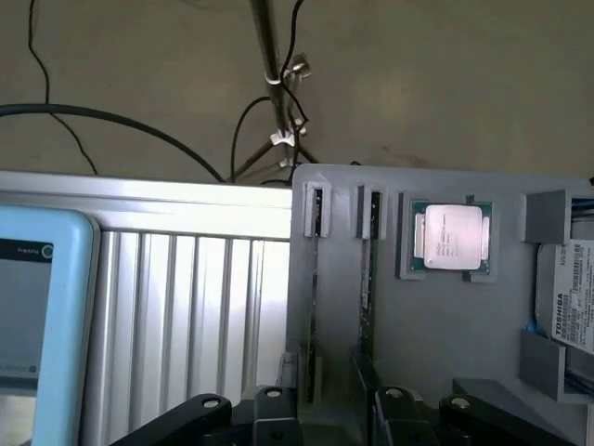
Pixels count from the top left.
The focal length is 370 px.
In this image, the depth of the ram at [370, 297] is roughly 237 millimeters.
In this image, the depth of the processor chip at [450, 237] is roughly 238 millimeters.
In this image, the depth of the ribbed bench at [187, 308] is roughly 258 millimeters.
